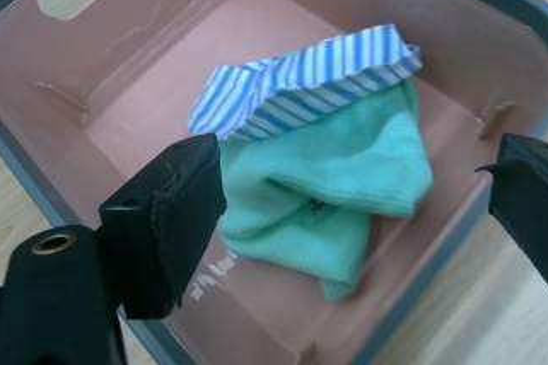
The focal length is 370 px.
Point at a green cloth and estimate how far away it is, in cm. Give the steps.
Pixel: (342, 169)
Opposite edges: (224, 239), (430, 170)
Apparent size = √((430 - 224)² + (239 - 170)²) = 217 px
Real size ≈ 10.8 cm
Distance = focal length · real size / apparent size = 370 · 10.8 / 217 = 18.4 cm
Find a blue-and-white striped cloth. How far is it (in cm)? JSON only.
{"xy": [267, 96], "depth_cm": 17.6}
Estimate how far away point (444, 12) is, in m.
0.188
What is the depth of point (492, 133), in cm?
21.5
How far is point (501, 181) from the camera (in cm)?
9.9
